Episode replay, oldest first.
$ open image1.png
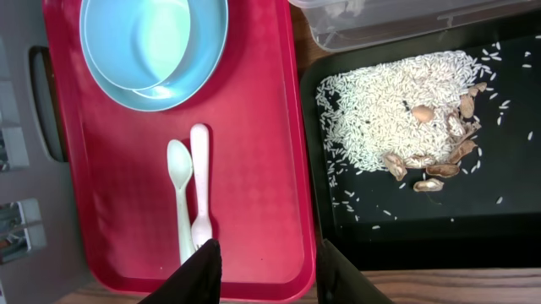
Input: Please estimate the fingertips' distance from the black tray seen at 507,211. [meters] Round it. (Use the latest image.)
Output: 0.25 m, roughly.
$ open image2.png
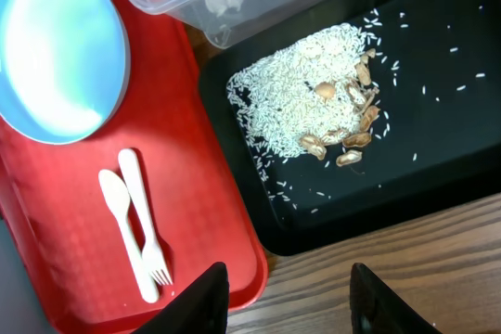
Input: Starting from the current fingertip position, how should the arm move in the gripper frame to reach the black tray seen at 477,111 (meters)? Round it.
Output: 0.16 m to the right, 0.01 m up and 0.18 m forward in the gripper frame.
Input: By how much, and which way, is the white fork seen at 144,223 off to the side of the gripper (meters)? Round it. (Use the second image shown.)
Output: It comes to 0.16 m to the left.
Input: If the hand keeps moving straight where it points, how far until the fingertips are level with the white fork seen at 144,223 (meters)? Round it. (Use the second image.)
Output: Close to 0.20 m.
